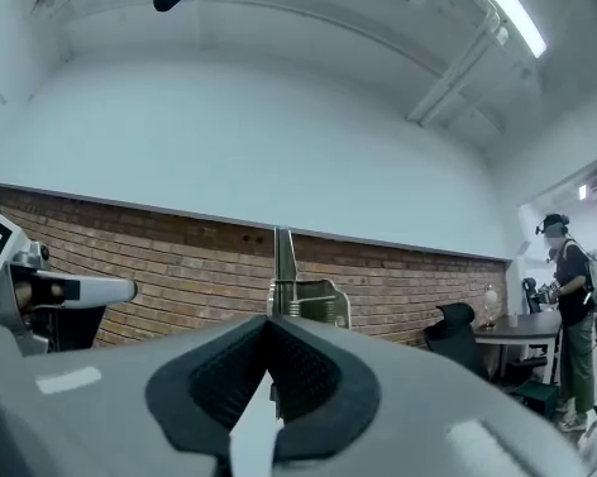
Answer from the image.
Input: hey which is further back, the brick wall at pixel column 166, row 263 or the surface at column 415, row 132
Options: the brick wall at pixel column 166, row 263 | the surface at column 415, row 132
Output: the surface at column 415, row 132
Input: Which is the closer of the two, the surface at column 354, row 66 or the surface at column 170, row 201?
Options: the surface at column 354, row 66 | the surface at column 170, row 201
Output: the surface at column 170, row 201
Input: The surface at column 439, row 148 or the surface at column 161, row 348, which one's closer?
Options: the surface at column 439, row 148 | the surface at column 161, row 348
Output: the surface at column 161, row 348
